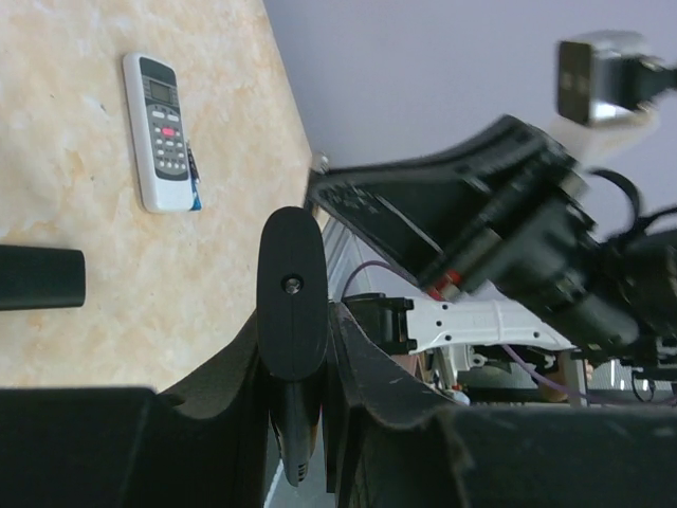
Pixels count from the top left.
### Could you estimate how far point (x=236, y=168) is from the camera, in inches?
20.4 inches.

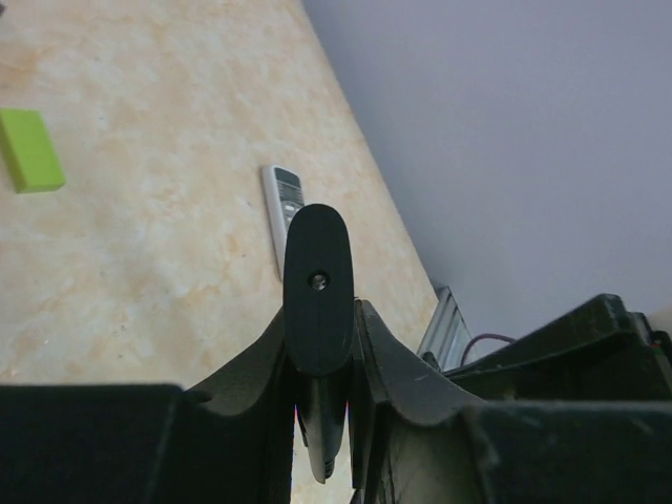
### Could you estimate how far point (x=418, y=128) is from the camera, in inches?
31.6 inches.

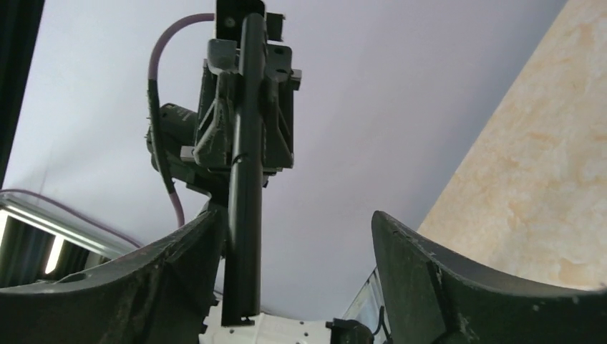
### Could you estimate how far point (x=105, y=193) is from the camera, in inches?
29.4 inches.

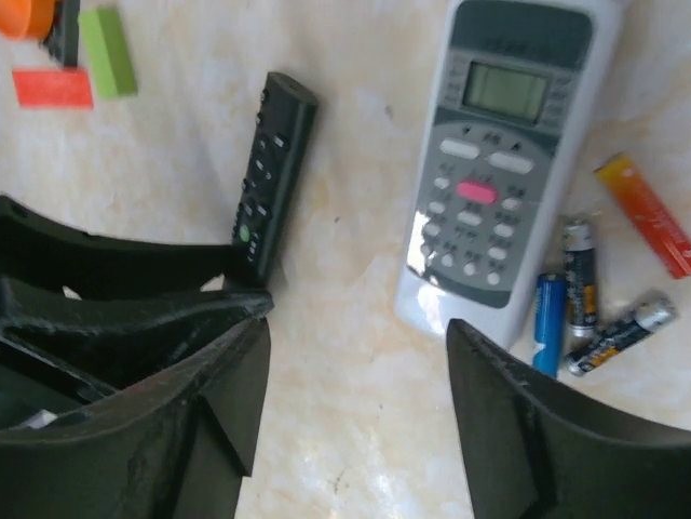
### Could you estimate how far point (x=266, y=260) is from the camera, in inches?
9.5 inches.

